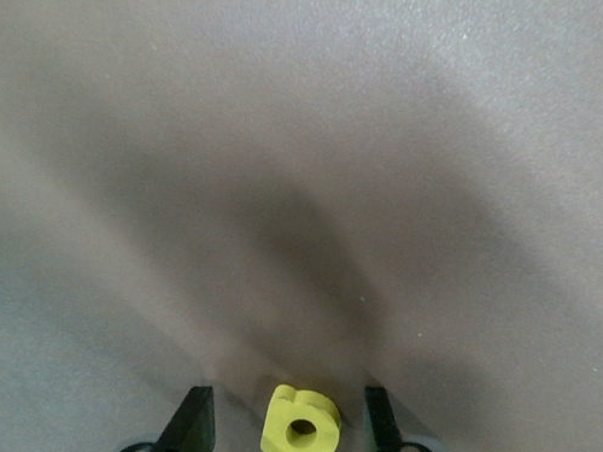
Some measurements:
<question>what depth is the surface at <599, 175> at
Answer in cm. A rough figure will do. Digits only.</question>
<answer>12</answer>
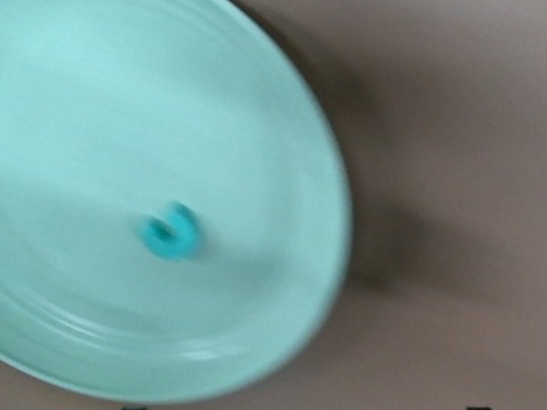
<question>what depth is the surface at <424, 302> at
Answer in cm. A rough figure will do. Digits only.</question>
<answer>25</answer>
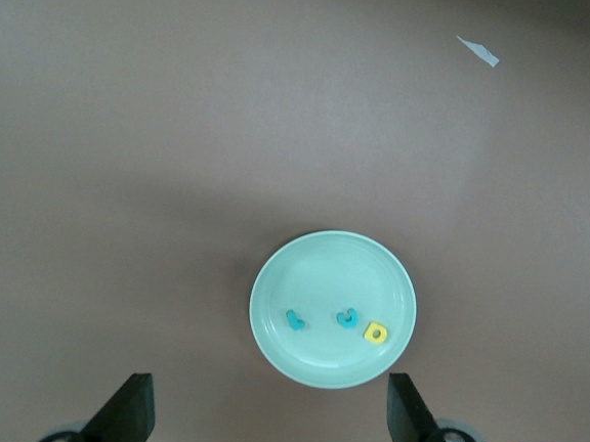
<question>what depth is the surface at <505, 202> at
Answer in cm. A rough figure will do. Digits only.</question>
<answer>47</answer>
